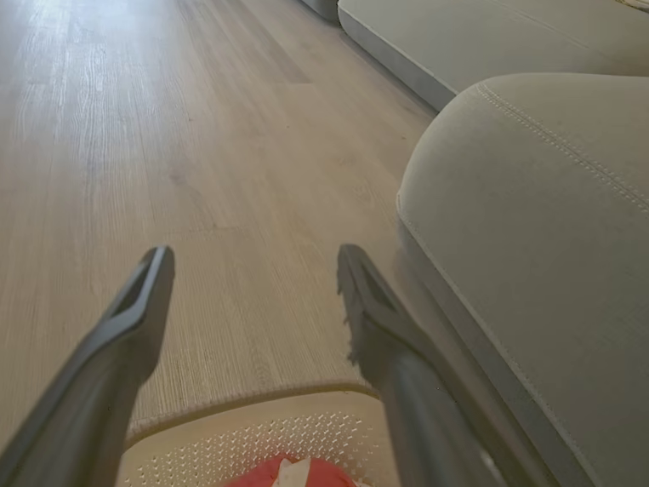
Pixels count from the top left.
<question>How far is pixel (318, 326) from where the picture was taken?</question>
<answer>about 63.4 cm</answer>
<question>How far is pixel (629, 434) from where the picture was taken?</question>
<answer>about 40.3 cm</answer>
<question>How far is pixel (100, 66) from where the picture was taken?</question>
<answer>about 107.7 cm</answer>
